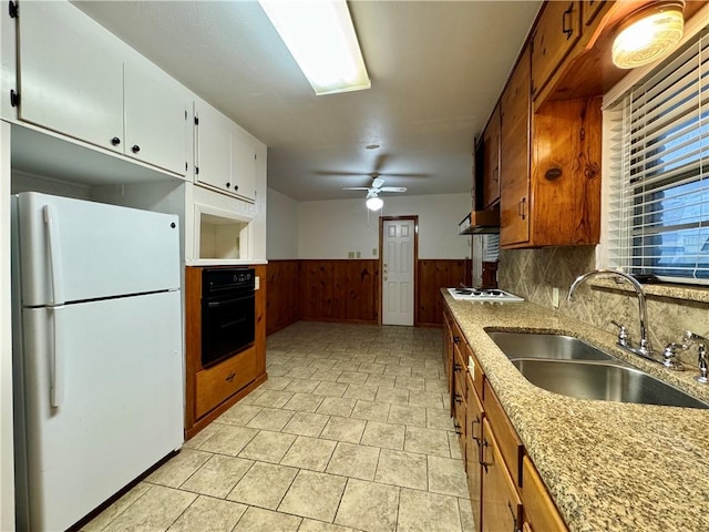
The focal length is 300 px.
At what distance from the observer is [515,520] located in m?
0.72

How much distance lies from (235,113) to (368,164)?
170 centimetres

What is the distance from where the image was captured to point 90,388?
4.55ft

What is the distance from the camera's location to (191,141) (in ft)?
6.72

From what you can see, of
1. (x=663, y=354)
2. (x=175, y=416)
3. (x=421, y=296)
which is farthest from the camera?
(x=421, y=296)

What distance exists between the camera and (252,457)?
1.84 m

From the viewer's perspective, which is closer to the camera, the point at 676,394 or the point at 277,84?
the point at 676,394

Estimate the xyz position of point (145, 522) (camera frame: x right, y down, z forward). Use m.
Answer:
(-0.97, 1.19, 1.39)

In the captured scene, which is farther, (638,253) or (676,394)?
(638,253)

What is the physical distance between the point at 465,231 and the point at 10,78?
323cm

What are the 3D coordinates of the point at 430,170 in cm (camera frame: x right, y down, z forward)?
(99, -125, 389)

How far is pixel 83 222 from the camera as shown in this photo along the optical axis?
1367 mm

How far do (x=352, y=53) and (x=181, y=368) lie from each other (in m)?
2.13

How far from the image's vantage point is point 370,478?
167cm

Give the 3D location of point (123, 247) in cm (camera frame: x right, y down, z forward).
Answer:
(-120, -9, 155)

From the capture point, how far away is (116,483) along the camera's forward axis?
4.89 feet

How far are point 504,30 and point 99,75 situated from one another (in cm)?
205

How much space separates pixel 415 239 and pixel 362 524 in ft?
15.0

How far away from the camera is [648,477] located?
49cm

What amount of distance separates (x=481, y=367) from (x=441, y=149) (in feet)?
8.65

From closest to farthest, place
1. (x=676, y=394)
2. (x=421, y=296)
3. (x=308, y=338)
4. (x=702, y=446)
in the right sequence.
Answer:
(x=702, y=446) → (x=676, y=394) → (x=308, y=338) → (x=421, y=296)

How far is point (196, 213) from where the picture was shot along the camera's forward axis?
211 cm

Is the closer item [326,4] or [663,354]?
[663,354]
